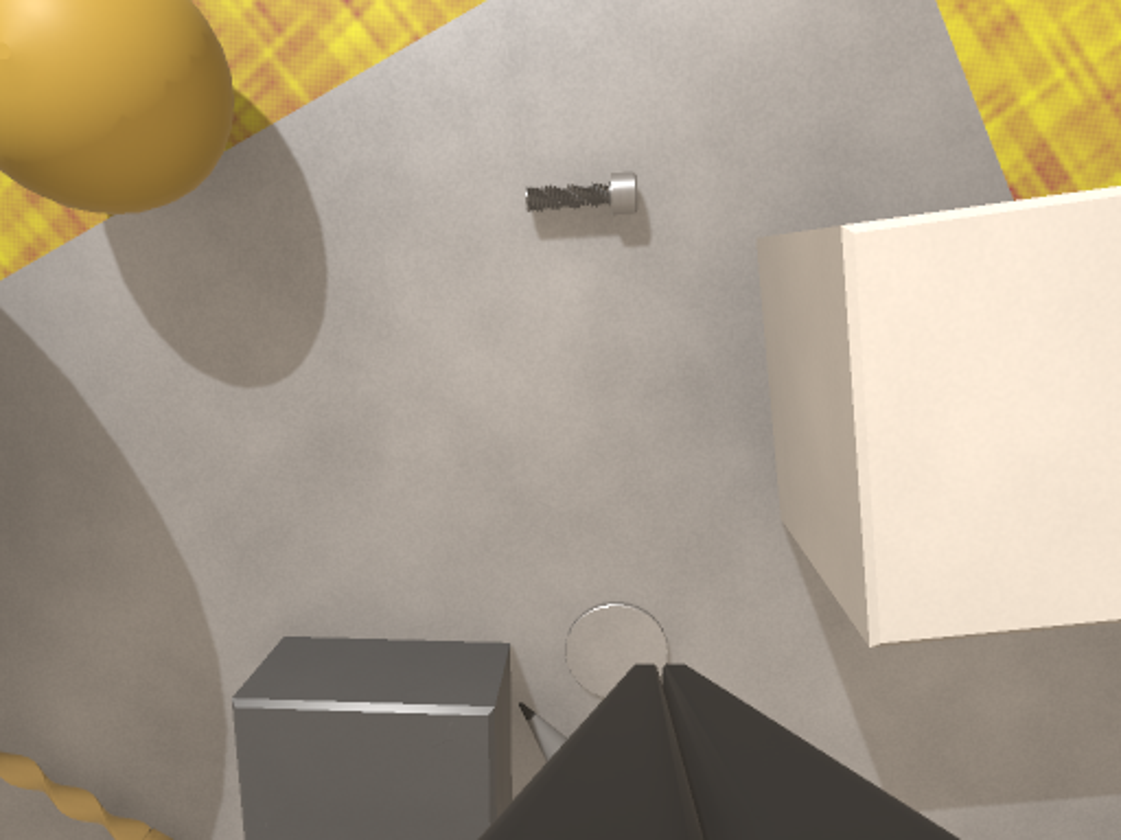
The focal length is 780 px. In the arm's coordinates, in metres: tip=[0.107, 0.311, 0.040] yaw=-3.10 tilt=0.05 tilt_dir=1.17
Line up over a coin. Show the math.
Coin: at (614, 644)
Going straight down, the gripper lands at: (642, 560)
Error right in the picture ≈ -0.007 m
Error up in the picture ≈ -0.018 m
Picture right, in the arm's axes = (cos(yaw), sin(yaw)) = (cos(-3.10), sin(-3.10)) = (-0.999, -0.042)
Picture up, in the arm's axes = (-sin(yaw), cos(yaw)) = (0.042, -0.999)
Move = error right * picture right + error up * picture up = -0.007 * (-0.999, -0.042) + (-0.018) * (0.042, -0.999) = (0.006, 0.018) m
New position = tip + move = (0.107, 0.311) + (0.006, 0.018) = (0.113, 0.329) m
Length of the move = sqrt(0.006^2 + 0.018^2) = 0.019 m
Already lined up (within 0.02 m)? 0.019 < 0.02, so yes
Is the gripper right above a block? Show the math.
Block: at (375, 740)
Going straight down, the gripper lands at: (642, 560)
Error right in the picture ≈ -0.052 m
Error up in the picture ≈ -0.025 m
Picture right, in the arm's axes = (cos(yaw), sin(yaw)) = (cos(-3.10), sin(-3.10)) = (-0.999, -0.042)
Picture up, in the arm's axes = (-sin(yaw), cos(yaw)) = (0.042, -0.999)
Move = error right * picture right + error up * picture up = -0.052 * (-0.999, -0.042) + (-0.025) * (0.042, -0.999) = (0.051, 0.027) m
New position = tip + move = (0.107, 0.311) + (0.051, 0.027) = (0.158, 0.338) m
Length of the move = sqrt(0.051^2 + 0.027^2) = 0.058 m
Lined up (within 0.02 m)? 0.058 >= 0.02, so no
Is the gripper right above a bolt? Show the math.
Bolt: at (587, 195)
Going straight down, the gripper lands at: (642, 560)
Error right in the picture ≈ -0.011 m
Error up in the picture ≈ 0.076 m
Picture right, in the arm's axes = (cos(yaw), sin(yaw)) = (cos(-3.10), sin(-3.10)) = (-0.999, -0.042)
Picture up, in the arm's axes = (-sin(yaw), cos(yaw)) = (0.042, -0.999)
Move = error right * picture right + error up * picture up = -0.011 * (-0.999, -0.042) + 0.076 * (0.042, -0.999) = (0.014, -0.075) m
New position = tip + move = (0.107, 0.311) + (0.014, -0.075) = (0.121, 0.236) m
Length of the move = sqrt(0.014^2 + (-0.075)^2) = 0.076 m
Lined up (within 0.02 m)? 0.076 >= 0.02, so no
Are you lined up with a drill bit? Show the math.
Drill bit: at (73, 799)
Going straight down, the gripper lands at: (642, 560)
Error right in the picture ≈ -0.133 m
Error up in the picture ≈ -0.056 m
Picture right, in the arm's axes = (cos(yaw), sin(yaw)) = (cos(-3.10), sin(-3.10)) = (-0.999, -0.042)
Picture up, in the arm's axes = (-sin(yaw), cos(yaw)) = (0.042, -0.999)
Move = error right * picture right + error up * picture up = -0.133 * (-0.999, -0.042) + (-0.056) * (0.042, -0.999) = (0.131, 0.062) m
New position = tip + move = (0.107, 0.311) + (0.131, 0.062) = (0.238, 0.373) m
Length of the move = sqrt(0.131^2 + 0.062^2) = 0.145 m
Lined up (within 0.02 m)? 0.145 >= 0.02, so no
